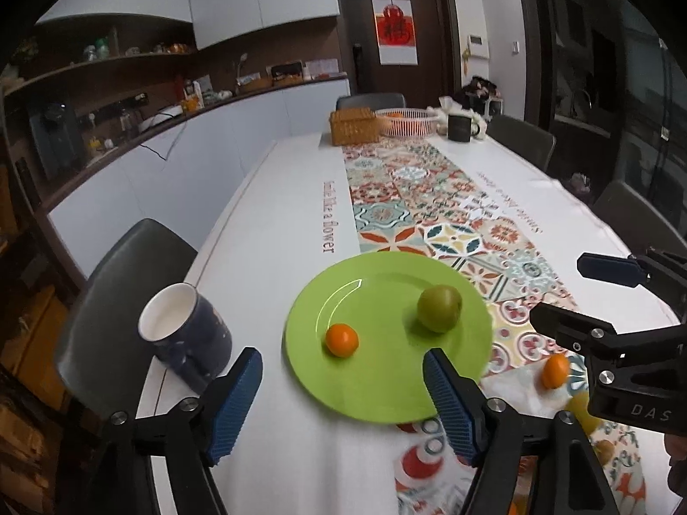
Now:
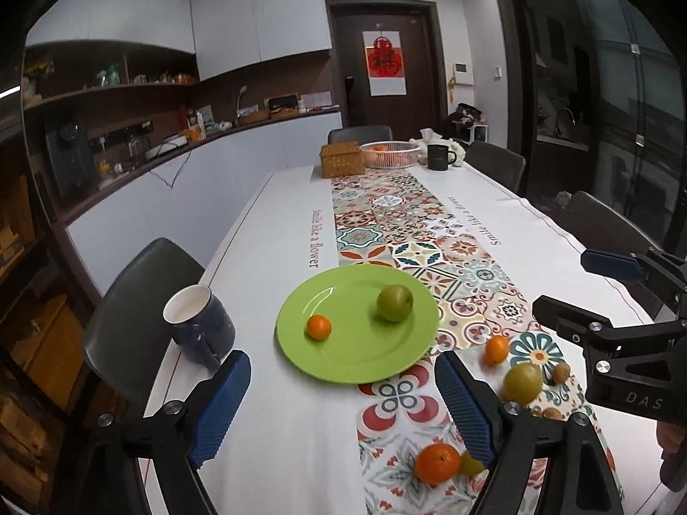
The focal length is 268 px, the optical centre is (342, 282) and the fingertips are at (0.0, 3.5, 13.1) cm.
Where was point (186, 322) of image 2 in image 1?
[167, 338]
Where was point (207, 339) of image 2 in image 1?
[195, 357]
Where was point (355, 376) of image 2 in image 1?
[392, 410]
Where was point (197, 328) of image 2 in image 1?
[181, 345]
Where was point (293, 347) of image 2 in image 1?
[307, 367]
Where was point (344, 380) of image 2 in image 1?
[379, 418]
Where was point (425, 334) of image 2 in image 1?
[478, 351]
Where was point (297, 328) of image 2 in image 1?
[312, 338]
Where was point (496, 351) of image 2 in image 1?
[556, 373]
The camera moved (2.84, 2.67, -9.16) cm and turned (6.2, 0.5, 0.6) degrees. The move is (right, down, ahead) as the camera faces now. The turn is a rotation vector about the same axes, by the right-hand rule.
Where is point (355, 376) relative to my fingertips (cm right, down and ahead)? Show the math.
In image 1: (392, 410)
Lens distortion: too large to triangulate
Estimated depth: about 28.1 cm
Right of the camera: about 1.5 cm
Down from the camera: about 10.4 cm
Offset = (right, down, depth) - fingertips = (1.5, 10.4, 28.1) - (0.0, 3.5, 13.1) = (1.5, 6.9, 15.0) cm
Between the fingers? no
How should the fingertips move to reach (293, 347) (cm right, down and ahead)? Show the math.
In image 1: (307, 367)
Lens distortion: small
With the camera's turn undone = (307, 367) rotated by (-6.2, -0.5, -0.6) degrees = (304, 401)
Parallax in y = 401 - 347 = 54 px
Pixels from centre = 401 - 282 = 119 px
Depth = (focal length * move down - pixels from centre * move ahead) / parallax = (268 * 2.67 - 119 * (-9.16)) / 54 = (715.56 - (-1090.04)) / 54 = 1805.6 / 54 = 33.4 cm
Right of the camera: about -6.4 cm
Down from the camera: about 8.4 cm
Offset = (right, down, depth) - fingertips = (-6.4, 8.4, 33.4) - (0.0, 3.5, 13.1) = (-6.4, 4.9, 20.3) cm
Between the fingers? no
